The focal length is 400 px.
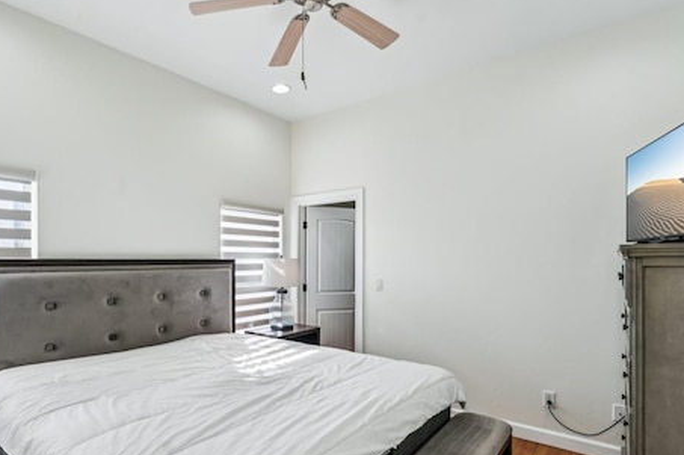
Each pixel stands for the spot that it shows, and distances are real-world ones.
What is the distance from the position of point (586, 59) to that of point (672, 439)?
2.47m

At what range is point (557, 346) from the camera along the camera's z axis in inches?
120

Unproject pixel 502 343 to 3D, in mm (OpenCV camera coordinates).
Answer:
(1248, 934, 3259)

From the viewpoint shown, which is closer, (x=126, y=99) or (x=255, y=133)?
(x=126, y=99)

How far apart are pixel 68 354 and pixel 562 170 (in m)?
3.64

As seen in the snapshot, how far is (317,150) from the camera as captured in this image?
4.45 meters

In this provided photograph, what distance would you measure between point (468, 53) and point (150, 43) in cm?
241

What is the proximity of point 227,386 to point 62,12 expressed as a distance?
2603 millimetres

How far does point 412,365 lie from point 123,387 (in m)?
1.57

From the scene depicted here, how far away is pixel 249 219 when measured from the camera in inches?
162

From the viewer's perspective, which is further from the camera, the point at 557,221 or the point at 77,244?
the point at 557,221

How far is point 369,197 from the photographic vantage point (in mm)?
4053

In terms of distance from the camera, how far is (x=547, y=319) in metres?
3.10

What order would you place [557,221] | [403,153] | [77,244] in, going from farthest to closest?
1. [403,153]
2. [557,221]
3. [77,244]

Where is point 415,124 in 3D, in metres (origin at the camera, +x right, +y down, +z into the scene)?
(0.64, -0.91, 3.83)

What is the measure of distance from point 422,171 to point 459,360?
1.68 meters

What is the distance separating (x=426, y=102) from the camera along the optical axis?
3.79 meters

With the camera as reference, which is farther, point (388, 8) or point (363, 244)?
point (363, 244)

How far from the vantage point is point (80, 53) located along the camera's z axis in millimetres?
2763

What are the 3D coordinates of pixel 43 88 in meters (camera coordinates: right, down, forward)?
(-1.99, -0.92, 2.53)

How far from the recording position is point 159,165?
10.6 feet

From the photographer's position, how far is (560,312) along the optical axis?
3051mm

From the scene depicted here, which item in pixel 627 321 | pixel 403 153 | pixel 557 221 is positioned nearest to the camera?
pixel 627 321
